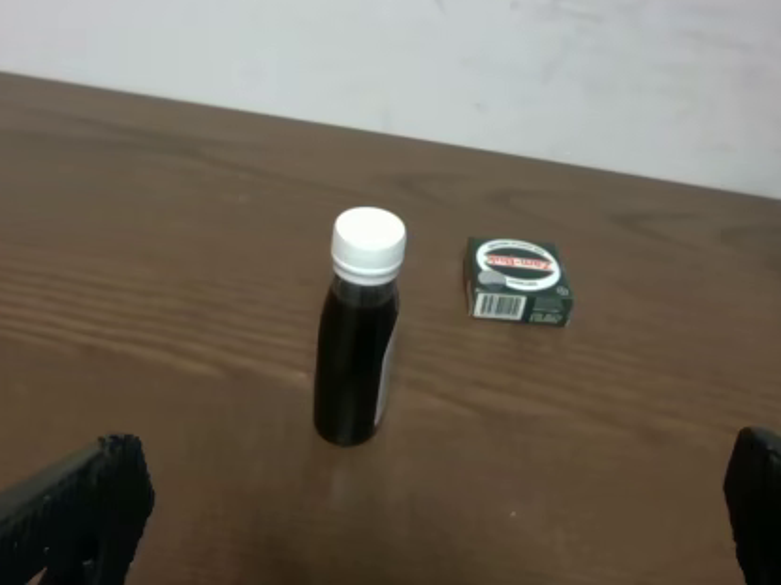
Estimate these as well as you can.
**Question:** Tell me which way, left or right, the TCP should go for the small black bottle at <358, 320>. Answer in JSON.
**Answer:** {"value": "left"}

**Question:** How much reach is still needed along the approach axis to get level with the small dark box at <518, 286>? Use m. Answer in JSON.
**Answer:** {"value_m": 0.260}

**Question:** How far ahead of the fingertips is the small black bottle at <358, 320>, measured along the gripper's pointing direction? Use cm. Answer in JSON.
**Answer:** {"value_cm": 14.7}

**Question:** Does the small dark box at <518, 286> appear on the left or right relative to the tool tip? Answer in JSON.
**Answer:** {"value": "right"}

